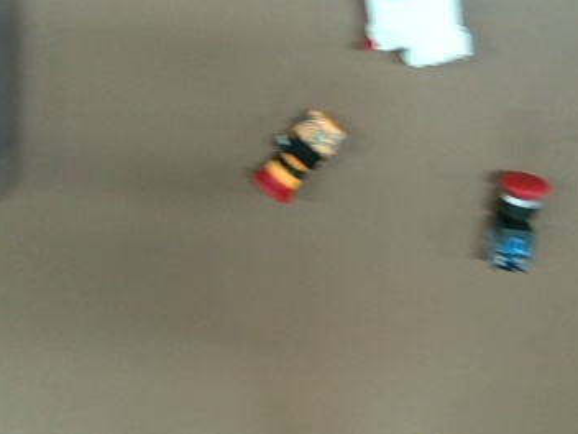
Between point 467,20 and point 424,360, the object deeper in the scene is point 424,360.
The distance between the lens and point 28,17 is 0.519 m.
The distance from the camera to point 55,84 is 0.537 m.
